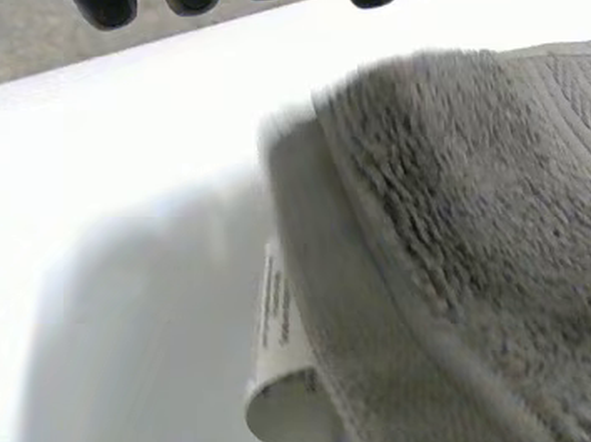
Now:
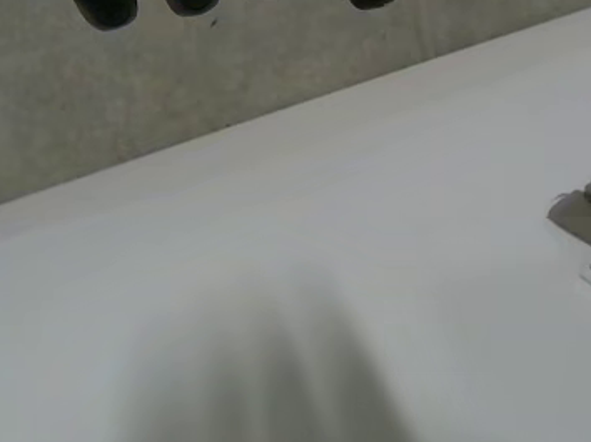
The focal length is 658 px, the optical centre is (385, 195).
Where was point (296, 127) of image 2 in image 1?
[302, 23]
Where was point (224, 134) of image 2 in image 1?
[211, 31]
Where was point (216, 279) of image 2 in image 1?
[223, 184]
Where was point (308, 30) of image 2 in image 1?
out of view
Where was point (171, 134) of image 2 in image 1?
[145, 28]
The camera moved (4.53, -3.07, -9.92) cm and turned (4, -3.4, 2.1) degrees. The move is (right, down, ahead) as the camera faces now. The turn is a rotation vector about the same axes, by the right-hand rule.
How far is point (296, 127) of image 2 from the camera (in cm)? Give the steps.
Match in image 1: (302, 23)
Lens distortion: small
With the camera's turn undone = (302, 23) rotated by (-4, 3.4, -2.1) degrees = (337, 74)
Shift in y = 74 - 127 = -53 px
Pixels from centre = 74 - 195 = -121 px
Depth = (focal length * move down - pixels from centre * move ahead) / shift = (658 * (-3.07) - (-121) * (-9.92)) / (-53) = (-2020.06 - 1200.32) / (-53) = -3220.38 / (-53) = 60.8 cm
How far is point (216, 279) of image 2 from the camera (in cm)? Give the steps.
Match in image 1: (223, 184)
Lens distortion: small
With the camera's turn undone = (223, 184) rotated by (-4, 3.4, -2.1) degrees = (264, 235)
Shift in x = 264 - 216 = 48 px
Pixels from centre = 264 - 385 = -121 px
Depth = (focal length * move right - pixels from centre * move ahead) / shift = (658 * 4.53 - (-121) * (-9.92)) / 48 = (2980.74 - 1200.32) / 48 = 1780.42 / 48 = 37.1 cm
